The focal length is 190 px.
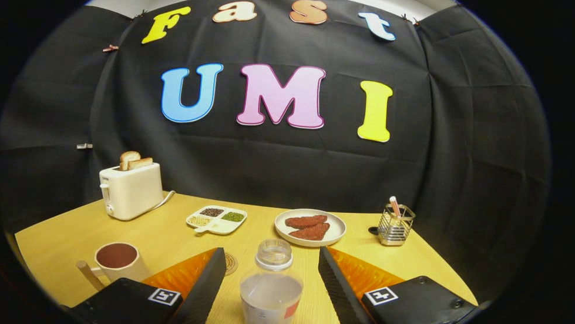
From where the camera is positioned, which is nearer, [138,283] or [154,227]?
[138,283]

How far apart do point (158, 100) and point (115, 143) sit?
39.1 cm

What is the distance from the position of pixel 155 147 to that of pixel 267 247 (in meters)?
0.849

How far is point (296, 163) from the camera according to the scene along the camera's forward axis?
760 mm

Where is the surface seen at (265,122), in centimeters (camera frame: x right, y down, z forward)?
(-8.6, -18.2, 74.2)

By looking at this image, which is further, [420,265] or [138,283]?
[420,265]

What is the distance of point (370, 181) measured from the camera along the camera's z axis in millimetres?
777

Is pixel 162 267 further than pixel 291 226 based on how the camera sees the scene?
No

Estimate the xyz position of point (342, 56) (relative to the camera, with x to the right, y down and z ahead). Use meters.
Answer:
(0.253, -0.546, 0.723)

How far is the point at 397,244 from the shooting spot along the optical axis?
0.409 meters

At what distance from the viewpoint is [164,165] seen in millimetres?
746

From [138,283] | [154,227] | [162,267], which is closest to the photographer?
[138,283]

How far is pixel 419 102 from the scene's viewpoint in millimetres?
748

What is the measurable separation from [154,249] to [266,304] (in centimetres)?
34.7

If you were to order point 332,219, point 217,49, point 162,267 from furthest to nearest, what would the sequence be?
1. point 217,49
2. point 332,219
3. point 162,267

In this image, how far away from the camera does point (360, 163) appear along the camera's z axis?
767 mm

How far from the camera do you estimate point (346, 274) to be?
92mm

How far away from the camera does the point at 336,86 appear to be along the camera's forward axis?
73.6 cm

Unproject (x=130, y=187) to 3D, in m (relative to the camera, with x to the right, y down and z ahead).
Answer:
(-0.445, 0.078, 0.407)

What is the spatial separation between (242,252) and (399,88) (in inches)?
38.03

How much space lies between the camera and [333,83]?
734 mm

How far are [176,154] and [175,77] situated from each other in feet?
1.390

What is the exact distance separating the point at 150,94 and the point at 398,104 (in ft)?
3.849
